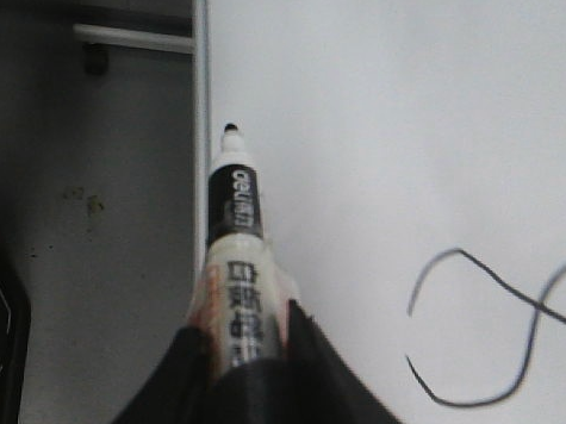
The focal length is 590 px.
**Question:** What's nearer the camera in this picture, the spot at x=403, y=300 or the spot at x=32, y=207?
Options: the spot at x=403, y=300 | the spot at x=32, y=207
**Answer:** the spot at x=403, y=300

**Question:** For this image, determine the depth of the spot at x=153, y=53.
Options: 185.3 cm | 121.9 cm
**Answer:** 121.9 cm

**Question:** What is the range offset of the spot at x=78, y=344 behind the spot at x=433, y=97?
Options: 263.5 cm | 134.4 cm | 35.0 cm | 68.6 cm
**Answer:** 68.6 cm

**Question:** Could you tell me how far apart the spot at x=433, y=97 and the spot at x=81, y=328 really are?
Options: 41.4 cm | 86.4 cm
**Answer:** 86.4 cm

